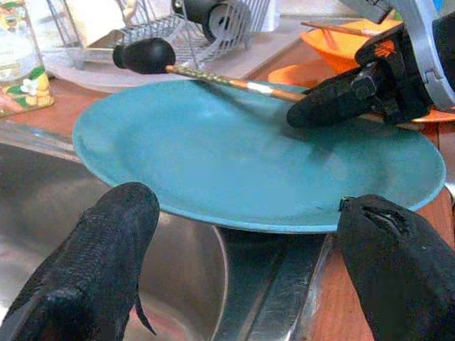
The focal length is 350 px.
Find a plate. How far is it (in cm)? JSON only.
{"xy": [218, 154], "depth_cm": 26.1}
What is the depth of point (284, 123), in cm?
29.0
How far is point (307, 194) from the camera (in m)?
0.22
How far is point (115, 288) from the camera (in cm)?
7.0
